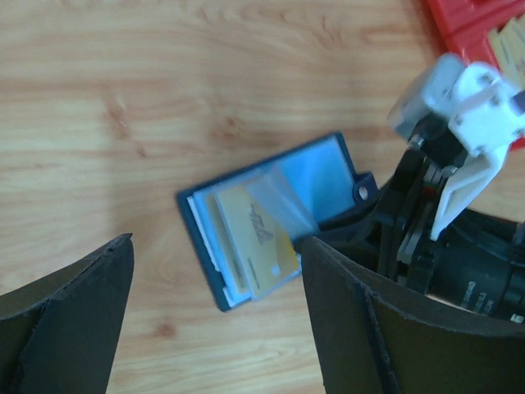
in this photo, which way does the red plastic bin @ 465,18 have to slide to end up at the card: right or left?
Left.
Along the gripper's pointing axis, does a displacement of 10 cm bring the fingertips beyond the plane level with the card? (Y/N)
Y.
